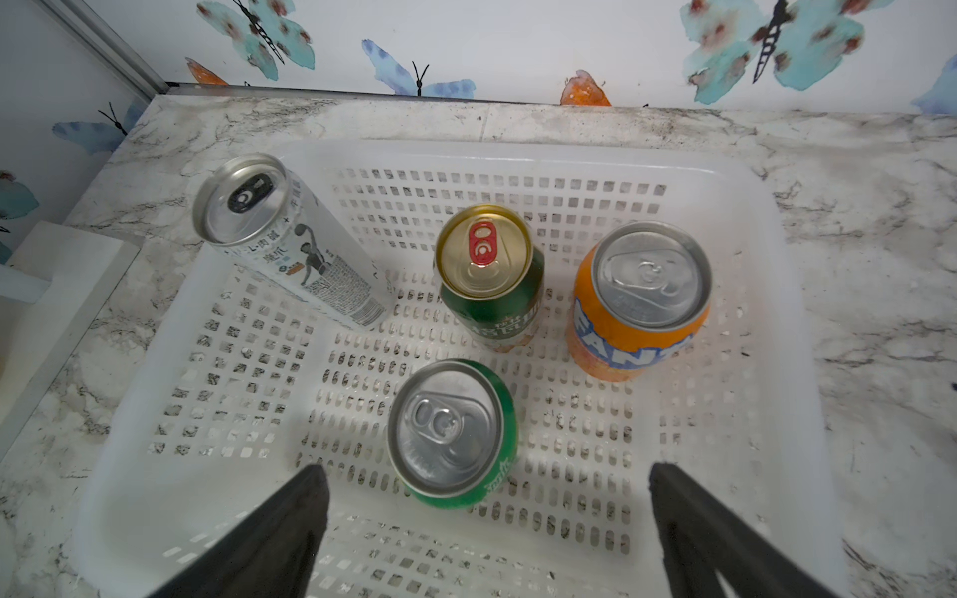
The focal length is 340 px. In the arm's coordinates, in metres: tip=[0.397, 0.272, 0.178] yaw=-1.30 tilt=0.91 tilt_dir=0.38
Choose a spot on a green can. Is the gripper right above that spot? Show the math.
Green can: at (453, 424)
Spot straight below the gripper: (499, 481)
Error right in the image ~ -0.019 m
Error up in the image ~ 0.021 m
Image right, in the arm's axes = (cos(yaw), sin(yaw)) = (cos(-1.30), sin(-1.30)) = (0.267, -0.964)
Image up, in the arm's axes = (-sin(yaw), cos(yaw)) = (0.964, 0.267)
Move = error right * image right + error up * image up = -0.019 * (0.267, -0.964) + 0.021 * (0.964, 0.267) = (0.015, 0.024) m
New position = tip + move = (0.397, 0.272) + (0.015, 0.024) = (0.412, 0.296) m
Distance to move = sqrt(0.015**2 + 0.024**2) = 0.028 m
Lined up (within 0.02 m)? 0.028 >= 0.02, so no
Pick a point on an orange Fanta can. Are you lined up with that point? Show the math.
Orange Fanta can: at (643, 281)
Spot straight below the gripper: (499, 481)
Error right in the image ~ 0.069 m
Error up in the image ~ 0.078 m
Image right, in the arm's axes = (cos(yaw), sin(yaw)) = (cos(-1.30), sin(-1.30)) = (0.267, -0.964)
Image up, in the arm's axes = (-sin(yaw), cos(yaw)) = (0.964, 0.267)
Move = error right * image right + error up * image up = 0.069 * (0.267, -0.964) + 0.078 * (0.964, 0.267) = (0.094, -0.046) m
New position = tip + move = (0.397, 0.272) + (0.094, -0.046) = (0.491, 0.226) m
Distance to move = sqrt(0.094**2 + (-0.046)**2) = 0.105 m
Lined up (within 0.02 m)? 0.105 >= 0.02, so no
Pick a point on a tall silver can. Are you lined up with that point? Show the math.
Tall silver can: at (260, 217)
Spot straight below the gripper: (499, 481)
Error right in the image ~ -0.112 m
Error up in the image ~ 0.108 m
Image right, in the arm's axes = (cos(yaw), sin(yaw)) = (cos(-1.30), sin(-1.30)) = (0.267, -0.964)
Image up, in the arm's axes = (-sin(yaw), cos(yaw)) = (0.964, 0.267)
Move = error right * image right + error up * image up = -0.112 * (0.267, -0.964) + 0.108 * (0.964, 0.267) = (0.074, 0.137) m
New position = tip + move = (0.397, 0.272) + (0.074, 0.137) = (0.471, 0.409) m
Distance to move = sqrt(0.074**2 + 0.137**2) = 0.156 m
Lined up (within 0.02 m)? 0.156 >= 0.02, so no
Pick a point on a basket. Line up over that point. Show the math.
Basket: at (260, 391)
Spot straight below the gripper: (499, 481)
Error right in the image ~ -0.175 m
Error up in the image ~ 0.049 m
Image right, in the arm's axes = (cos(yaw), sin(yaw)) = (cos(-1.30), sin(-1.30)) = (0.267, -0.964)
Image up, in the arm's axes = (-sin(yaw), cos(yaw)) = (0.964, 0.267)
Move = error right * image right + error up * image up = -0.175 * (0.267, -0.964) + 0.049 * (0.964, 0.267) = (0.001, 0.182) m
New position = tip + move = (0.397, 0.272) + (0.001, 0.182) = (0.398, 0.454) m
Distance to move = sqrt(0.001**2 + 0.182**2) = 0.182 m
Already lined up (within 0.02 m)? 0.182 >= 0.02, so no
